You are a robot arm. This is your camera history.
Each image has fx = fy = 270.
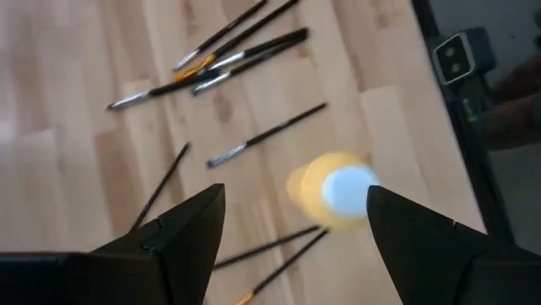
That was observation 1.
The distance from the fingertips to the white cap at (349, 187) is 5.0 cm.
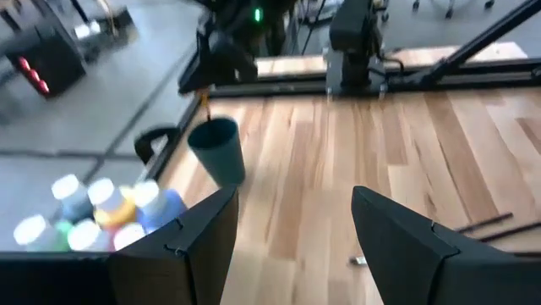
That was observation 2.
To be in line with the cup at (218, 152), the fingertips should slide 8.9 cm to the left.
